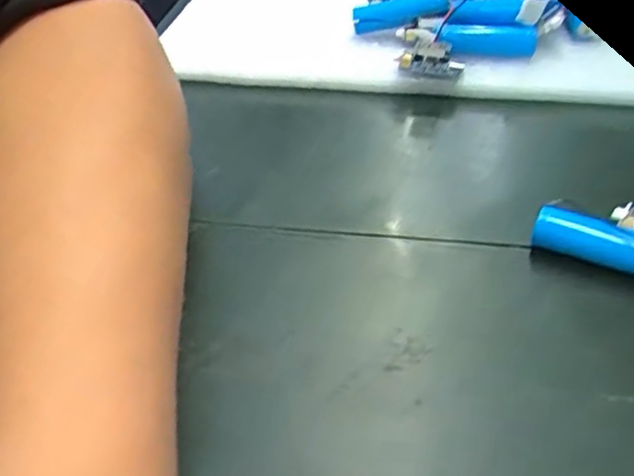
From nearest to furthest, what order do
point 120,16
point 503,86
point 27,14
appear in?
point 27,14
point 120,16
point 503,86

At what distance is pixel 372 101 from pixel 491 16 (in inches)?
3.16

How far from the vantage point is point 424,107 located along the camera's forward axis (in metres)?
0.322

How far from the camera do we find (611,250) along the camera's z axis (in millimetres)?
219

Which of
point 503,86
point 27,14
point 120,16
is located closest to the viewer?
point 27,14

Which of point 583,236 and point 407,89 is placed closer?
point 583,236

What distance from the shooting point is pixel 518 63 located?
33.1 cm

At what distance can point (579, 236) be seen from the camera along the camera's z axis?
0.219m

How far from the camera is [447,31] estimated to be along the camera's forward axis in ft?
1.052

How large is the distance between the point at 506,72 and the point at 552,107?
2.8 centimetres

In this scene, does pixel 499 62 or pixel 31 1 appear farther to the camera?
pixel 499 62

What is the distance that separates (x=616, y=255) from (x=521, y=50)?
0.157 m

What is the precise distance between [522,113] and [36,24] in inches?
8.65

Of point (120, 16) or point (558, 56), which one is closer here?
point (120, 16)

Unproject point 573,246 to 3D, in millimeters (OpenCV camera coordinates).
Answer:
(85, 3, 223)

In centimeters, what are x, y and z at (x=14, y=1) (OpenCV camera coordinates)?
(-9.1, -7.1, 20.1)

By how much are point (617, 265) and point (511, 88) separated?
0.420ft

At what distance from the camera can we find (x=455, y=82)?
318 mm

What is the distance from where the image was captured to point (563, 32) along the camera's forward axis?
35.1 centimetres

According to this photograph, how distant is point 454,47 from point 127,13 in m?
0.162

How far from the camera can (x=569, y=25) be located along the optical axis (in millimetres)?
352

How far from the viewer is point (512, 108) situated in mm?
321

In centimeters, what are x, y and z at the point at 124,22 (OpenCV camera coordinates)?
(-6.4, -7.2, 22.4)
